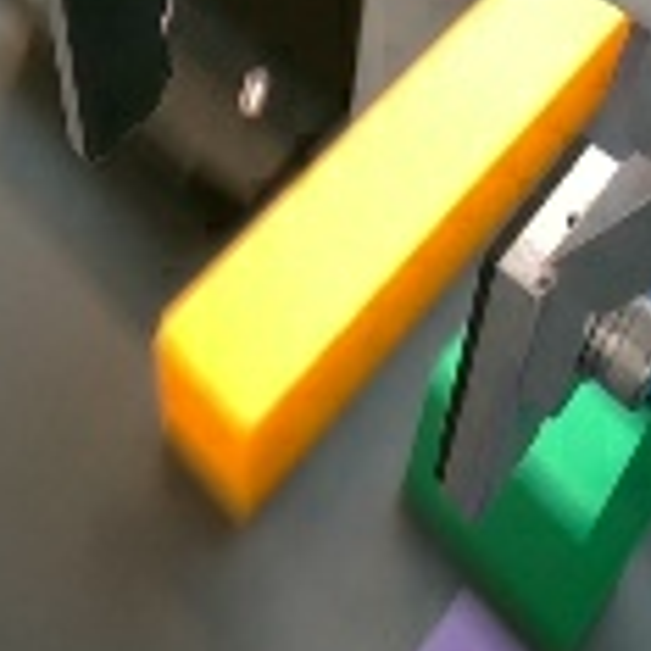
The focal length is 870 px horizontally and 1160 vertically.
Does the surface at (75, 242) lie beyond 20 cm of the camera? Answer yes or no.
Yes.
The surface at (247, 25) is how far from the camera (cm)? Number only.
35.1
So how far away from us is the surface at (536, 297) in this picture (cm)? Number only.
11.8
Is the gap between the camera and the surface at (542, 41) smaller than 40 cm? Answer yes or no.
Yes.
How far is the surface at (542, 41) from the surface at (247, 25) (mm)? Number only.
112
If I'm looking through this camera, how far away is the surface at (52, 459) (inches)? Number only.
10.2
